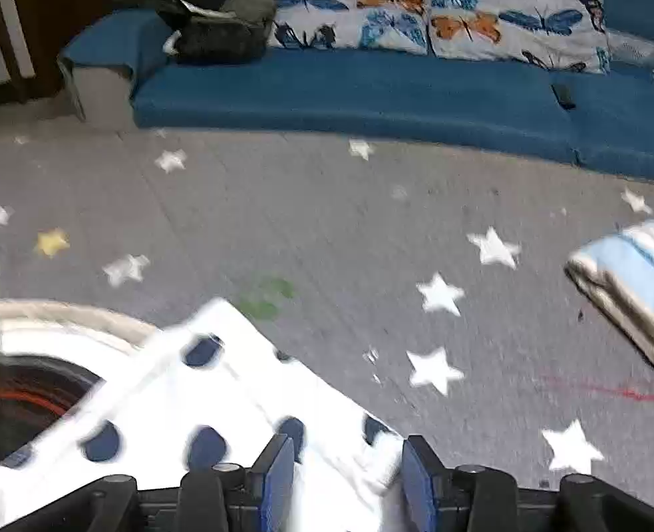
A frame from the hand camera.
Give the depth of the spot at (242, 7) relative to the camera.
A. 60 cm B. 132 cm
B. 132 cm

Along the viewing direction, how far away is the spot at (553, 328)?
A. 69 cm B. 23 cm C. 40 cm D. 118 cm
B. 23 cm

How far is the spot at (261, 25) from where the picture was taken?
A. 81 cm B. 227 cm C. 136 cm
C. 136 cm

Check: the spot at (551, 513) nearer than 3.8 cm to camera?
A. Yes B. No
B. No

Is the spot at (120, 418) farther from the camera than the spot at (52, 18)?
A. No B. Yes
A. No

